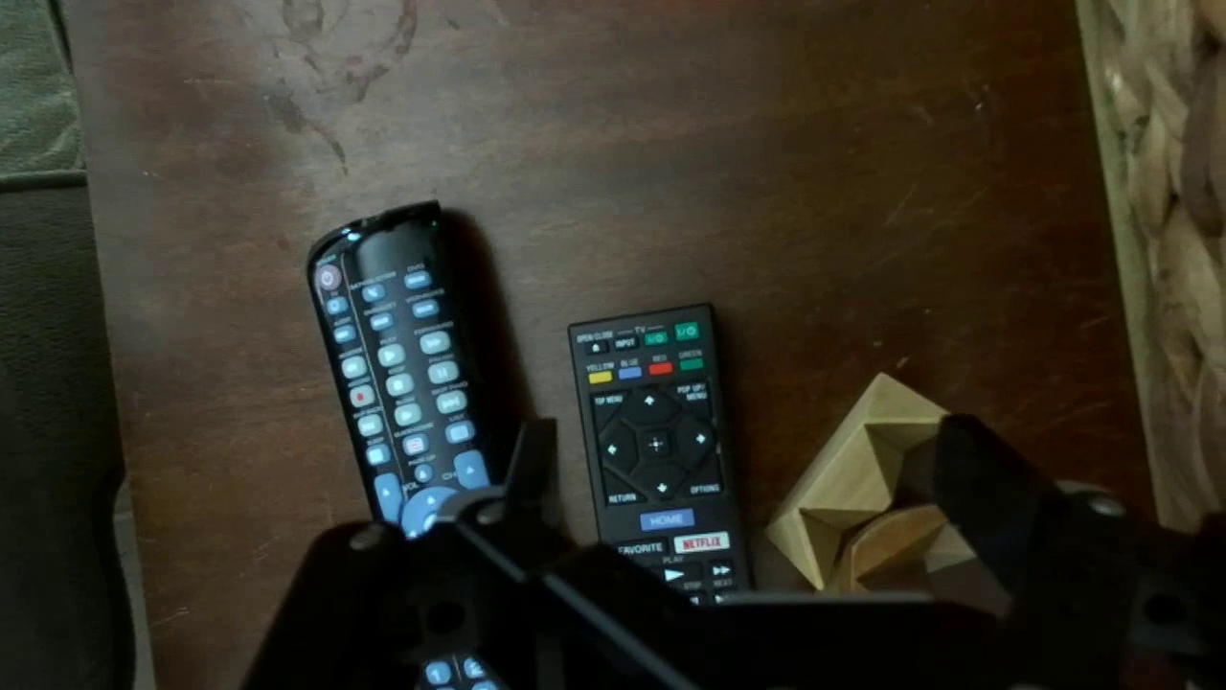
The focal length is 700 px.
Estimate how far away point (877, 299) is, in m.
0.219
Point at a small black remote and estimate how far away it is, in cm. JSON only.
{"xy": [651, 431], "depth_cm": 21.2}
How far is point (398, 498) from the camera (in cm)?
21.8
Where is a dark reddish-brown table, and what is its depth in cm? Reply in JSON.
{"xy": [766, 172], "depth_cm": 22.3}
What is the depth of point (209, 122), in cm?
25.5
